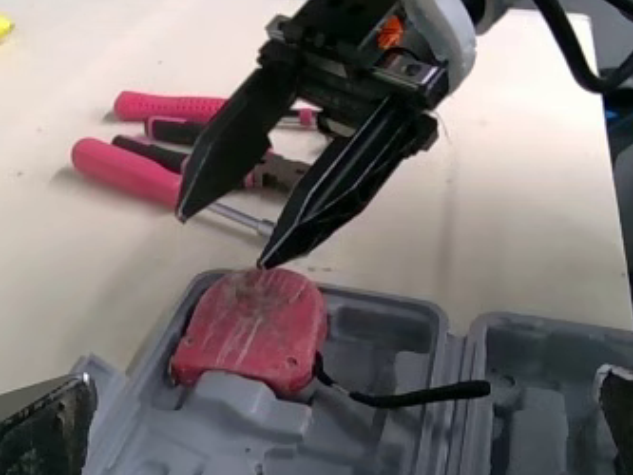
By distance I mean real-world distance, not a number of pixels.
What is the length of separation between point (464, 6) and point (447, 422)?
0.155 meters

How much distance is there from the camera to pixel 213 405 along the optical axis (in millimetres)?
282

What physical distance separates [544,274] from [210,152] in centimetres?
18.4

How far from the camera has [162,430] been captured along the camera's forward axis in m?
0.274

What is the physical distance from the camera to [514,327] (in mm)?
319

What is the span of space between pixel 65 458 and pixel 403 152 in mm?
230

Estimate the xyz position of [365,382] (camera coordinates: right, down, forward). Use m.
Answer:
(0.020, 0.060, 0.301)

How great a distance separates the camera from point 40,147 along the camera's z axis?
49.7 centimetres

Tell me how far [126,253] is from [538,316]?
0.209 meters

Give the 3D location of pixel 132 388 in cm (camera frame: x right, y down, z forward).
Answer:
(-7.3, 6.0, 28.8)

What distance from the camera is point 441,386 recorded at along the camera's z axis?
0.279 m

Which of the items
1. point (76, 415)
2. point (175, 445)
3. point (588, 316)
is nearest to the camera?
point (76, 415)

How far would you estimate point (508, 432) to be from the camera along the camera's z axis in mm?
275

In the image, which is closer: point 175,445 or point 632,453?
point 632,453

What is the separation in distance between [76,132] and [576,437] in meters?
0.384

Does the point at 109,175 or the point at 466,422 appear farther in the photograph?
the point at 109,175

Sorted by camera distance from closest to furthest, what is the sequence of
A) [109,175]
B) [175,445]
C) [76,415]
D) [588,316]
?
[76,415] < [175,445] < [588,316] < [109,175]

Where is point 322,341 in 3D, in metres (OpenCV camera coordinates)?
(0.003, 0.044, 0.313)

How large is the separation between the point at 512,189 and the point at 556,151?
0.059 meters

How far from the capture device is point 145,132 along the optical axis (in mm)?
509

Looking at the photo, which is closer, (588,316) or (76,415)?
(76,415)

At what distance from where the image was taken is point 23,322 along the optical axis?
0.347 meters

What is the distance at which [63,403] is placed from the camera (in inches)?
3.47
